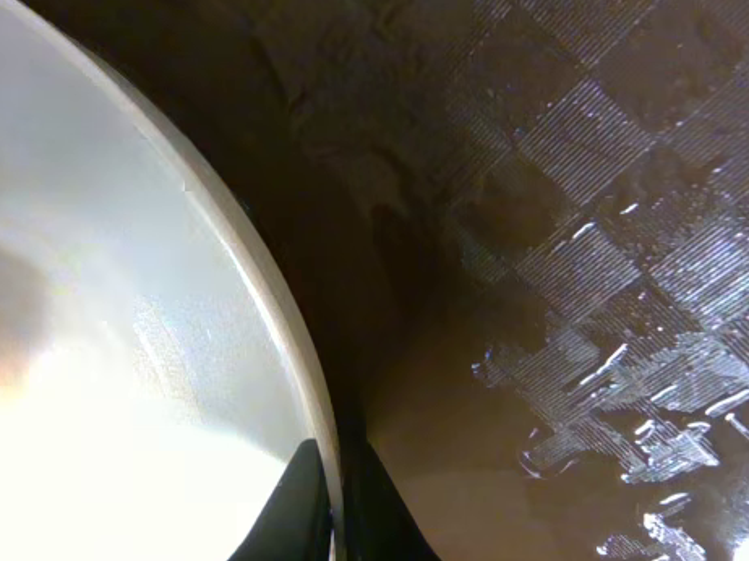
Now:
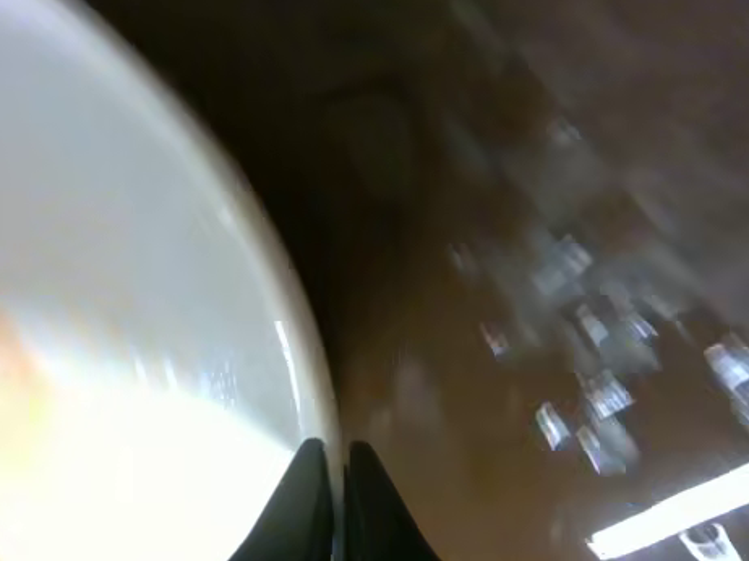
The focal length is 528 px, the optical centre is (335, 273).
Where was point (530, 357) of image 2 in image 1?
[570, 463]
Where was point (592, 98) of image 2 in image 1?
[607, 174]
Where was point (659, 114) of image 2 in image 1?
[693, 186]
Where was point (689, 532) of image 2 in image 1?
out of view
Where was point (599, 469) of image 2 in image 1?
out of view
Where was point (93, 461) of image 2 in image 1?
out of view
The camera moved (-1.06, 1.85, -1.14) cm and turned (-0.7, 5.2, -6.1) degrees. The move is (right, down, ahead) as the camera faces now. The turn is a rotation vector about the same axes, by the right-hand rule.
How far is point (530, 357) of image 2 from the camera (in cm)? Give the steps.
In image 1: (570, 463)
Lens distortion: small
Without the rotation = (570, 463) rotated by (0.7, -5.2, 6.1) degrees = (494, 470)
Parallax in y = 470 - 357 = 113 px
Pixels from centre = 470 - 273 = 197 px
Depth = (focal length * move down - pixels from centre * move ahead) / parallax = (528 * 1.85 - 197 * (-1.14)) / 113 = (976.8 - (-224.58)) / 113 = 1201.38 / 113 = 10.6 cm
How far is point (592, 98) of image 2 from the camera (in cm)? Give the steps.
In image 1: (607, 174)
Lens distortion: small
Without the rotation = (607, 174) rotated by (0.7, -5.2, 6.1) degrees = (558, 197)
Parallax in y = 197 - 98 = 99 px
Pixels from centre = 197 - 273 = -76 px
Depth = (focal length * move down - pixels from centre * move ahead) / parallax = (528 * 1.85 - (-76) * (-1.14)) / 99 = (976.8 - 86.64) / 99 = 890.16 / 99 = 9.0 cm
